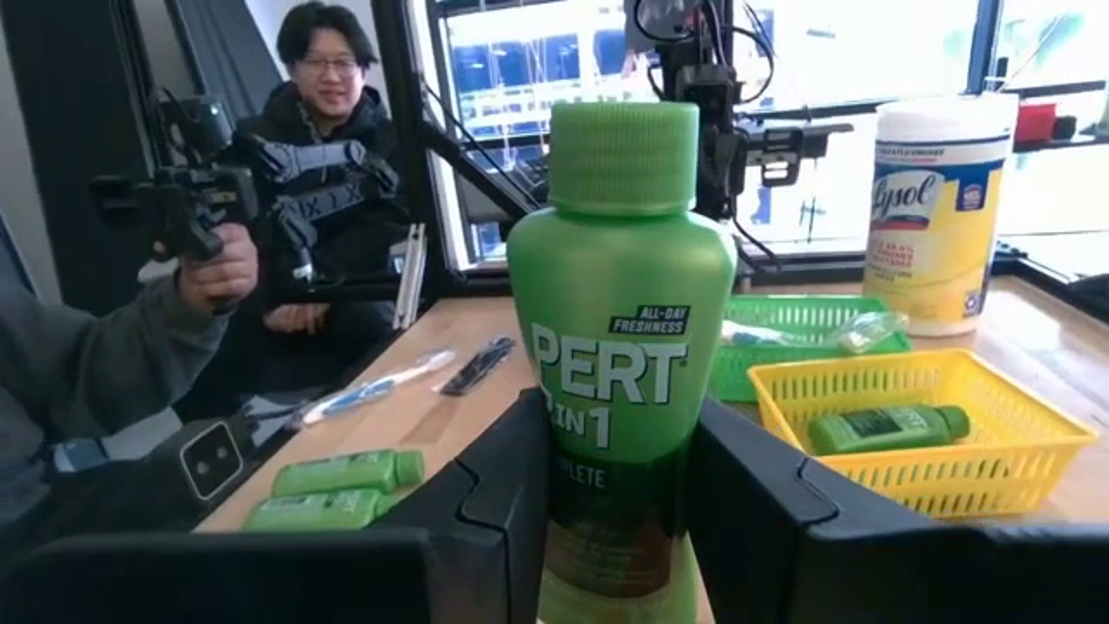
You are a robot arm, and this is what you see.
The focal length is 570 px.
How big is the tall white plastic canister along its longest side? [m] 0.212
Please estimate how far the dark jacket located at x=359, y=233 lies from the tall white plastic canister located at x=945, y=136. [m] 0.826
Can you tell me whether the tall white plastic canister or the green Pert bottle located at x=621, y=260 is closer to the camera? green Pert bottle
